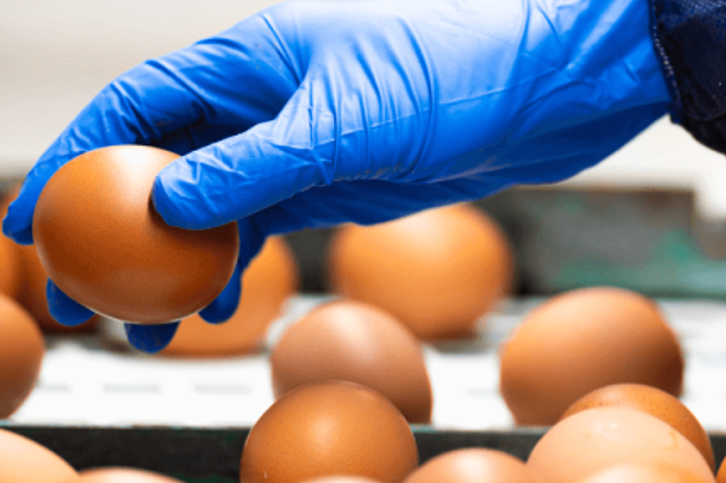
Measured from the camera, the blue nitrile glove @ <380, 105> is 23 in away.
